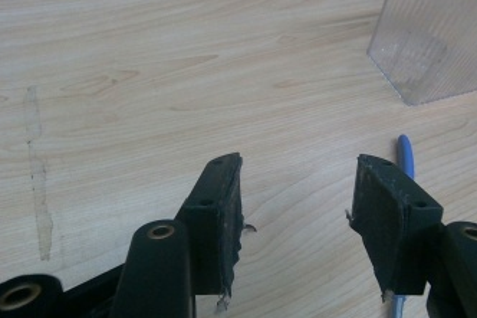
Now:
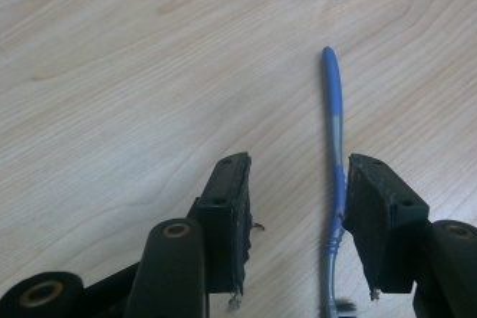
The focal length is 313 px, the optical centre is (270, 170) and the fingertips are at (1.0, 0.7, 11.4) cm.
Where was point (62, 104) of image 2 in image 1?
[189, 130]
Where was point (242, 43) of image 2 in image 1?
[334, 119]
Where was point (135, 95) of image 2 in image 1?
[246, 136]
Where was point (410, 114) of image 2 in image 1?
[468, 200]
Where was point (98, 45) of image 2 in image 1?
[226, 97]
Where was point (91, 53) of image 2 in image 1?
[219, 101]
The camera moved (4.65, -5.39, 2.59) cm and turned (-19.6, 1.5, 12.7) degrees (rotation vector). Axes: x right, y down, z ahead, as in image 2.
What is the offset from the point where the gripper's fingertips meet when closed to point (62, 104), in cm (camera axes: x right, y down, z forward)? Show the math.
In image 1: (189, 130)
Lens distortion: small
Without the rotation = (189, 130) rotated by (19.6, -1.5, -12.7) degrees = (151, 35)
Parallax in x = 151 - 62 = 89 px
Pixels from centre = 151 - 270 = -119 px
Depth = (focal length · move right - pixels from centre · move ahead) / parallax = (313 · 4.65 - (-119) · 2.59) / 89 = (1455.45 - (-308.21)) / 89 = 1763.66 / 89 = 19.8 cm
Right of the camera ≈ -13.3 cm
Down from the camera ≈ -4.2 cm
Offset = (right, down, depth) - fingertips = (-13.3, -4.2, 19.8) - (1.0, 0.7, 11.4) = (-14.3, -4.9, 8.4) cm
If I closed now, would that point be between the fingertips? no
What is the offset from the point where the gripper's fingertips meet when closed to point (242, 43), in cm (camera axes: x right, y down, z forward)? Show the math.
In image 1: (334, 119)
Lens distortion: small
Without the rotation = (334, 119) rotated by (19.6, -1.5, -12.7) degrees = (306, -15)
Parallax in x = 306 - 242 = 64 px
Pixels from centre = 306 - 270 = 36 px
Depth = (focal length · move right - pixels from centre · move ahead) / parallax = (313 · 4.65 - 36 · 2.59) / 64 = (1455.45 - 93.24) / 64 = 1362.21 / 64 = 21.3 cm
Right of the camera = (x - centre x) · depth / focal length = (242 - 270) · 21.3 / 313 = -1.9 cm
Down from the camera = (y - centre y) · depth / focal length = (43 - 170) · 21.3 / 313 = -8.6 cm
Offset = (right, down, depth) - fingertips = (-1.9, -8.6, 21.3) - (1.0, 0.7, 11.4) = (-2.9, -9.3, 9.9) cm
If I closed now, would that point be between the fingertips? no
